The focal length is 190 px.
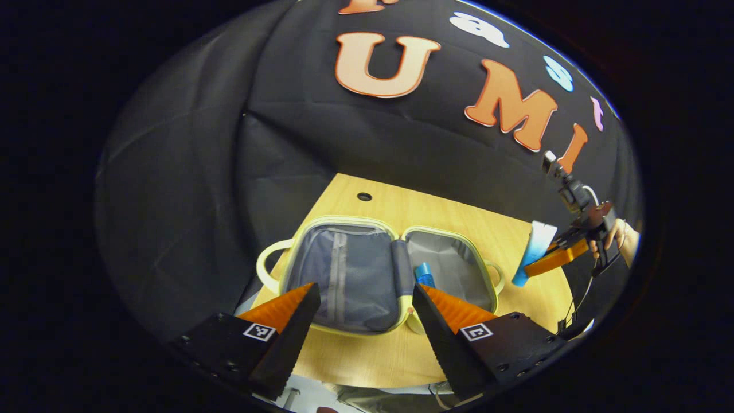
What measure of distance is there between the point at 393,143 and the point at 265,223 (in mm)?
757

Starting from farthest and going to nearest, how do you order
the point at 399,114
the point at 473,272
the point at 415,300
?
1. the point at 399,114
2. the point at 473,272
3. the point at 415,300

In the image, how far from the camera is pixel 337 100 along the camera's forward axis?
52.9 centimetres

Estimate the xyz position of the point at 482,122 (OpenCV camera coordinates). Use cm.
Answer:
(40.9, -34.9, 47.9)

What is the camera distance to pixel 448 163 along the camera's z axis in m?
0.634

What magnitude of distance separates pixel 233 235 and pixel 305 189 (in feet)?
1.433

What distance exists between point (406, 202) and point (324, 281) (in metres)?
0.523

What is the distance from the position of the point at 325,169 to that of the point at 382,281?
57.6cm

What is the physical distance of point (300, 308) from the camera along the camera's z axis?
0.333 ft

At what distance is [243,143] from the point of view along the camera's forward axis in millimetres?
606

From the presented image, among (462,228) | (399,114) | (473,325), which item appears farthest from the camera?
(462,228)

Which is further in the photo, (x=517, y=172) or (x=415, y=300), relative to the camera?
(x=517, y=172)

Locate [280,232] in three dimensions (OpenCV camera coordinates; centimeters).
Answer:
(-46.3, 13.4, 90.6)

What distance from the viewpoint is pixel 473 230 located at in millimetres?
688

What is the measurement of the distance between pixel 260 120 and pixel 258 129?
4.6 cm

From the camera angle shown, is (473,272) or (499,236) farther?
(499,236)

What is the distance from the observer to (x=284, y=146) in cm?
67.7

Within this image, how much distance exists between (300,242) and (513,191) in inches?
34.85

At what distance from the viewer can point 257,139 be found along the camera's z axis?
2.038 ft

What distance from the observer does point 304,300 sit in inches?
4.50

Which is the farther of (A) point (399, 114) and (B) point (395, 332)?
(A) point (399, 114)

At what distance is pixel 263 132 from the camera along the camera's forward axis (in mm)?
615

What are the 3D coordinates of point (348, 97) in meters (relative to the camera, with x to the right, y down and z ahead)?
(-0.061, -0.436, 0.517)
